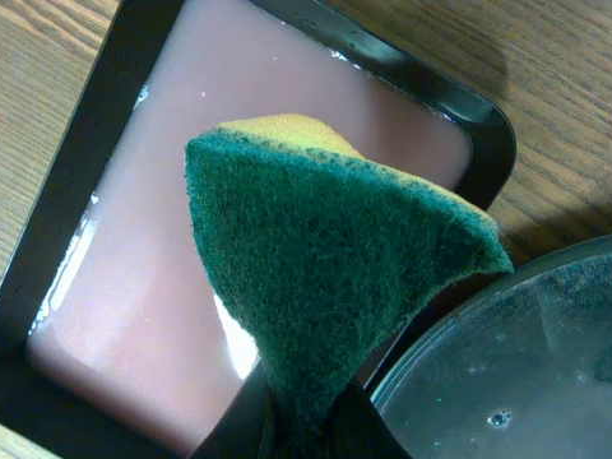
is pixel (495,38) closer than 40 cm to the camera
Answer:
yep
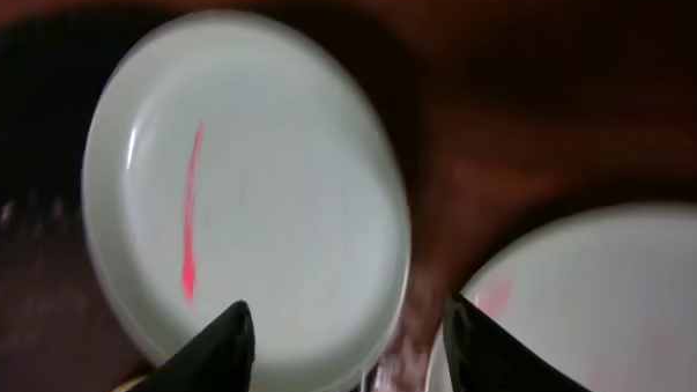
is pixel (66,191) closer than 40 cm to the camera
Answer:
yep
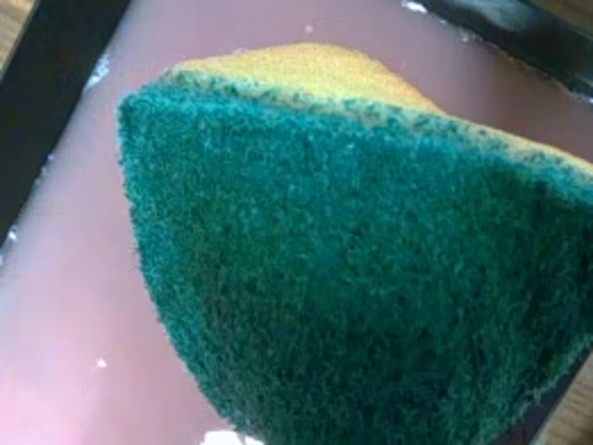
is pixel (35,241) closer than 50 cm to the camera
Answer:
yep
